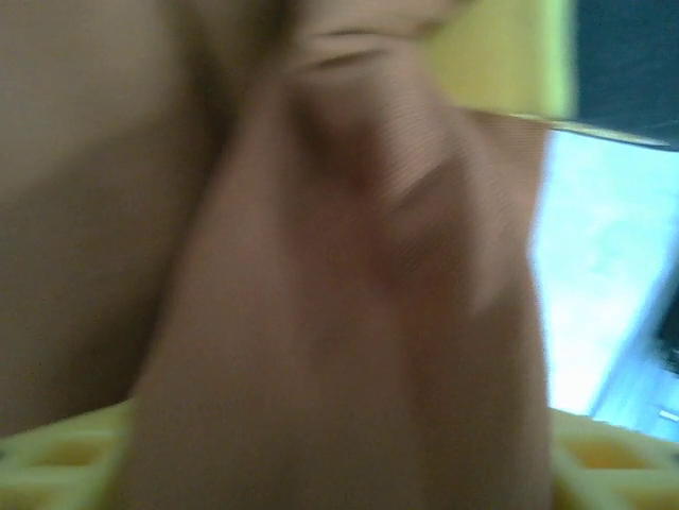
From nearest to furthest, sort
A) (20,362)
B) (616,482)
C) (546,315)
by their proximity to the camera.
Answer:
1. (616,482)
2. (20,362)
3. (546,315)

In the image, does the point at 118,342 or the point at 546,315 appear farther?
the point at 546,315

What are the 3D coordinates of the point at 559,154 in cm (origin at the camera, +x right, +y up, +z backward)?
(12.2, 5.6, -22.3)

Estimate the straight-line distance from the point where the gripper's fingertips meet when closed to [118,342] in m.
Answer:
0.066

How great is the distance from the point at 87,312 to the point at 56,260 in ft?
0.052

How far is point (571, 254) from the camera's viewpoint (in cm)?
23.7

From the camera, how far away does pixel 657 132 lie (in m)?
0.089

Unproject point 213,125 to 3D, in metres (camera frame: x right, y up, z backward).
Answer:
(-0.036, 0.040, -0.125)

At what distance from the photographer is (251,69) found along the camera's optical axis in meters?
0.128

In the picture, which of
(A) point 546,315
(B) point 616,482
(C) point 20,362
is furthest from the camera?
(A) point 546,315

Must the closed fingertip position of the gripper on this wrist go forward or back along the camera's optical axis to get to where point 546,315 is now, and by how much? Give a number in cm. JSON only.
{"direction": "forward", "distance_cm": 13.6}

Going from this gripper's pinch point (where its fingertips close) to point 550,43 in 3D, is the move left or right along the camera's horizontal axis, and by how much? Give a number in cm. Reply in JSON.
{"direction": "right", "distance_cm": 4.6}

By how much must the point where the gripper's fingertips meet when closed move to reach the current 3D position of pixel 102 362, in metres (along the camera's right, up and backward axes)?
(-0.065, 0.005, -0.022)

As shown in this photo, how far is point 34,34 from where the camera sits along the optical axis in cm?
10.2

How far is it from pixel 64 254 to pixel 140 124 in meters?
0.040

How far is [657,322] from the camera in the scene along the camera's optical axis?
1.005ft

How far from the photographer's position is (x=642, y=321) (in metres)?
0.294

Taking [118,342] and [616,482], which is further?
[118,342]

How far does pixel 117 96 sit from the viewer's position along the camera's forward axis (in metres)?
0.112

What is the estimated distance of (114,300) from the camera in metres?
0.115

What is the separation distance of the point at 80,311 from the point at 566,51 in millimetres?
134

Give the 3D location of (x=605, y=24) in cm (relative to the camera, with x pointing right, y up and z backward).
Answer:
(5.7, 4.8, -8.6)

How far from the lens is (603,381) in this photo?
27.1 centimetres

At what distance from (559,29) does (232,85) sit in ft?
0.286

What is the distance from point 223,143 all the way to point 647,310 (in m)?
0.320

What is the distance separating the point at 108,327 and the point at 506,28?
0.414ft
